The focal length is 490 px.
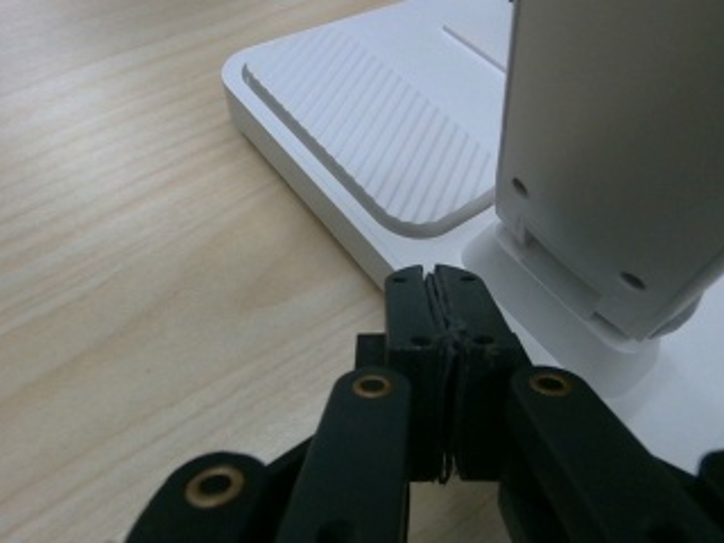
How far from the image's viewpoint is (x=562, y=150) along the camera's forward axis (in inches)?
2.68

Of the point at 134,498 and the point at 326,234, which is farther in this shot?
the point at 326,234

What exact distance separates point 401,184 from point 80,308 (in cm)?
8.8

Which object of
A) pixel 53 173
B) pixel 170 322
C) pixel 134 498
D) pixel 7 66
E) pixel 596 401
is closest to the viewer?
pixel 596 401

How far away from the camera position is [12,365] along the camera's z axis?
121mm

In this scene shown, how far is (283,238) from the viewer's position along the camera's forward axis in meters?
0.143

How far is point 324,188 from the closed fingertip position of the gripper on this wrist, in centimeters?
4.2

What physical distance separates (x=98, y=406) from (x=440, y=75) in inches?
5.31

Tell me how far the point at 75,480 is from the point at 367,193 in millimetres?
91

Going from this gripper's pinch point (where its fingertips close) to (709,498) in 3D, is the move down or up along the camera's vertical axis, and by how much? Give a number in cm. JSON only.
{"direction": "down", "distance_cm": 1.7}

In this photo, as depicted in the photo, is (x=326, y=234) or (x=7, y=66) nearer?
(x=326, y=234)

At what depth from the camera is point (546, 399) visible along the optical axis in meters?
0.064

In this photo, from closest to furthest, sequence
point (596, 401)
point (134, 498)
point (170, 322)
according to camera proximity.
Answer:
1. point (596, 401)
2. point (134, 498)
3. point (170, 322)

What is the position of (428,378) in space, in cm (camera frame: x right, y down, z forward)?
(1.1, 1.7, 7.6)

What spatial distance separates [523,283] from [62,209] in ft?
0.434

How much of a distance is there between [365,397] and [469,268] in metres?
0.044

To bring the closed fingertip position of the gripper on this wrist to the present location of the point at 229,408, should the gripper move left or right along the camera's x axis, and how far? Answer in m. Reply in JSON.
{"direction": "left", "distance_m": 0.047}

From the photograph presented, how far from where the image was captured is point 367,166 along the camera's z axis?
0.426ft

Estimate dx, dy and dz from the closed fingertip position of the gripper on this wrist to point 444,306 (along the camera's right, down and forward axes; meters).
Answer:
(-0.002, -0.001, -0.025)

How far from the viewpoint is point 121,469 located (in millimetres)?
108

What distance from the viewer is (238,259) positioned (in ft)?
0.455

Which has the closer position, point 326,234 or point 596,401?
point 596,401

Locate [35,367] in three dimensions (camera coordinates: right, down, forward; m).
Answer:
(-0.078, 0.023, 0.121)

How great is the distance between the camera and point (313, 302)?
13.1cm

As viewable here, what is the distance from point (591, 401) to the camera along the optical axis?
0.063m

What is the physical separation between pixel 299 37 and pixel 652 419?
0.492ft

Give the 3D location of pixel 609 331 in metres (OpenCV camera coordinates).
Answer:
(0.046, 0.011, 0.088)
